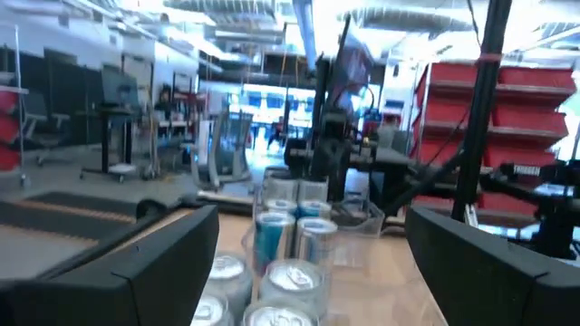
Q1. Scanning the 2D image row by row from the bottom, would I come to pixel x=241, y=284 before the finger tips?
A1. yes

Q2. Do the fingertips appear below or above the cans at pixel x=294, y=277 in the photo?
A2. above

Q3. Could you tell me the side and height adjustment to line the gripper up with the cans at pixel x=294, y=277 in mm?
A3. left: 8 / down: 134

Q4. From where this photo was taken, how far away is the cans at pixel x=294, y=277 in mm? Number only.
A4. 270

